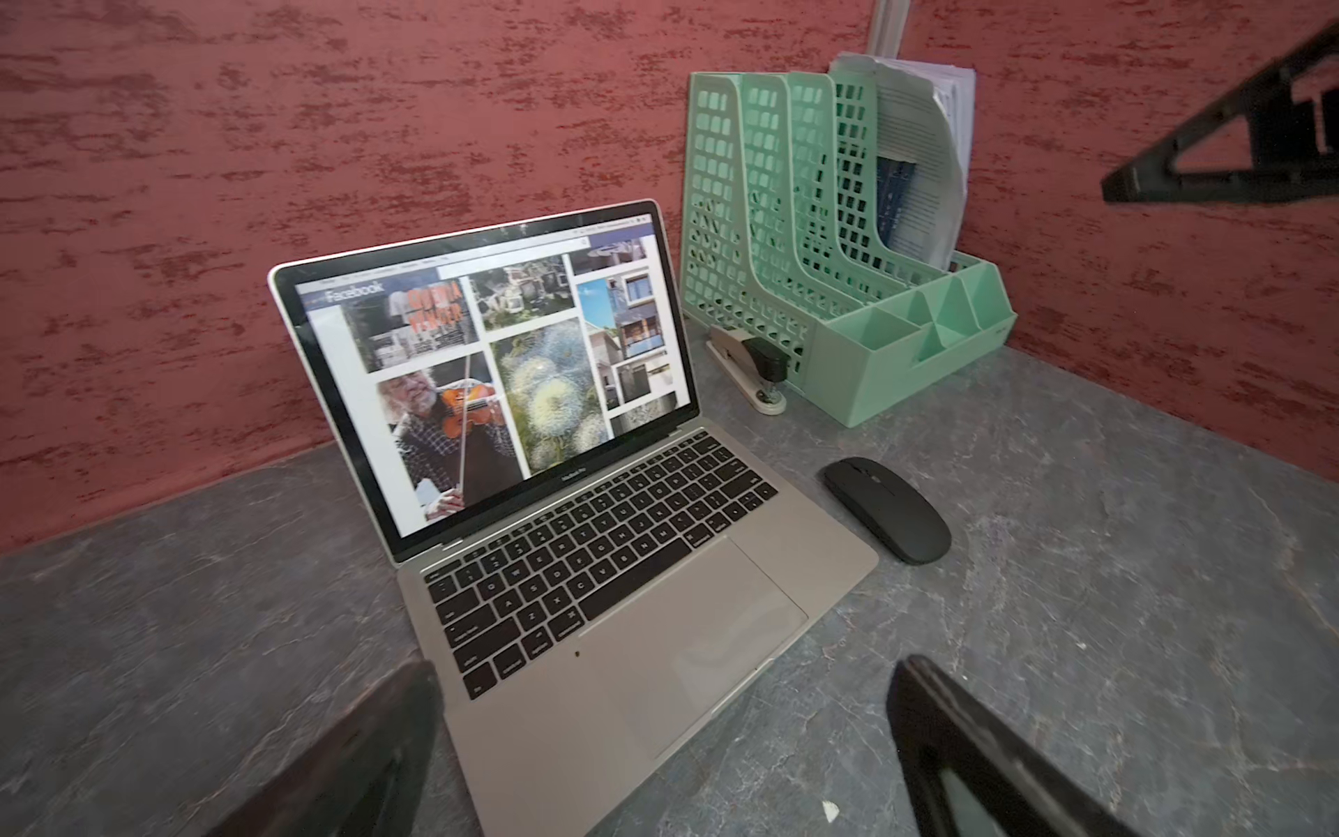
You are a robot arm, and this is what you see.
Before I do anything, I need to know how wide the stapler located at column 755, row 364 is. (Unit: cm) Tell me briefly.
The stapler located at column 755, row 364 measures 9.9 centimetres across.

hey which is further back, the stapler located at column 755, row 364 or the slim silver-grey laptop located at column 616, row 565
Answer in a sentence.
Between the slim silver-grey laptop located at column 616, row 565 and the stapler located at column 755, row 364, the one that lies farther from the camera is the stapler.

